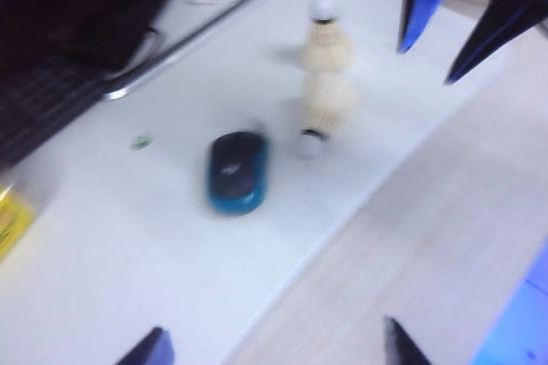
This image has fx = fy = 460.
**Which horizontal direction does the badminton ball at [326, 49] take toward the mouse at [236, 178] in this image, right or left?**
left

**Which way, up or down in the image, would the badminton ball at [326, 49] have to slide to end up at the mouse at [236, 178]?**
down

